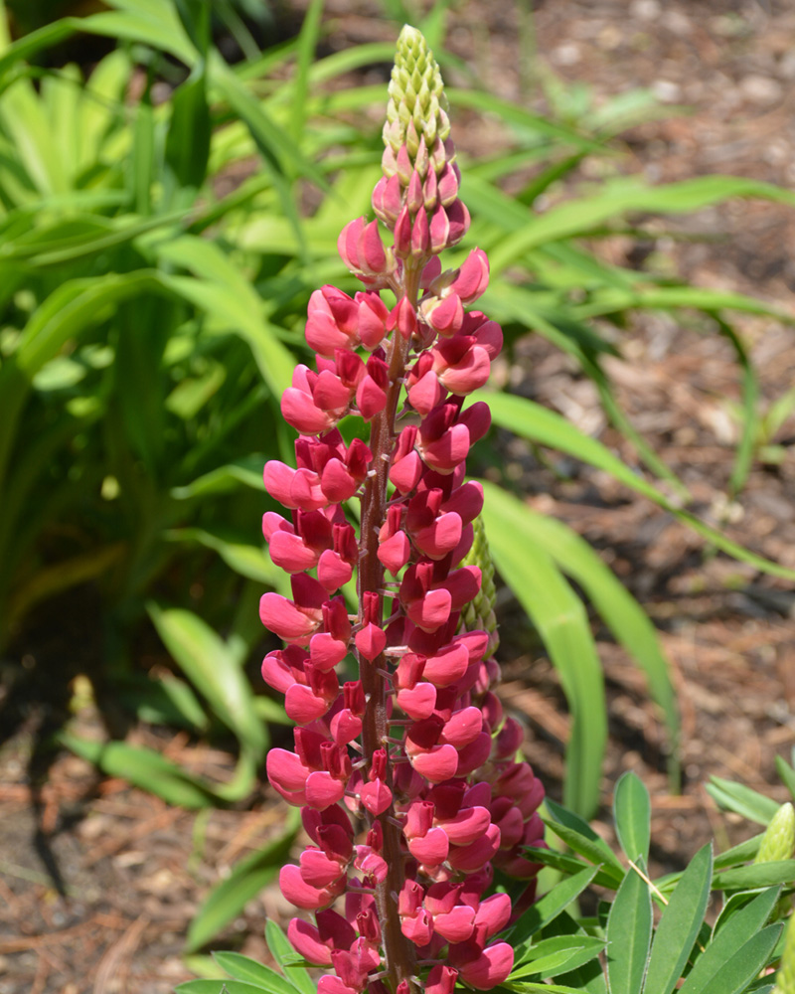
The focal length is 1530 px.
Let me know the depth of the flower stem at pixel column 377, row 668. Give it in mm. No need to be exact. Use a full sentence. From where the picture was taken, the flower stem at pixel column 377, row 668 is about 493 mm away.
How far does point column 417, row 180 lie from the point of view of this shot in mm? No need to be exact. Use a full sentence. Point column 417, row 180 appears at a camera distance of 468 mm.
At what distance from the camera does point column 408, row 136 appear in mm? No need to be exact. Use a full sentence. From where the picture was taken, point column 408, row 136 is about 471 mm away.
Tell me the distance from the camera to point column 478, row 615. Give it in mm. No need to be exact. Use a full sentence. The picture puts point column 478, row 615 at a depth of 541 mm.
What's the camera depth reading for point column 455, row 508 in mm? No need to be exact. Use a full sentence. The distance between the lens and point column 455, row 508 is 481 mm.
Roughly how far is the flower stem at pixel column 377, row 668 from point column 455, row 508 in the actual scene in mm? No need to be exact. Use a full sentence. Taking depth into account, the flower stem at pixel column 377, row 668 and point column 455, row 508 are 59 mm apart.
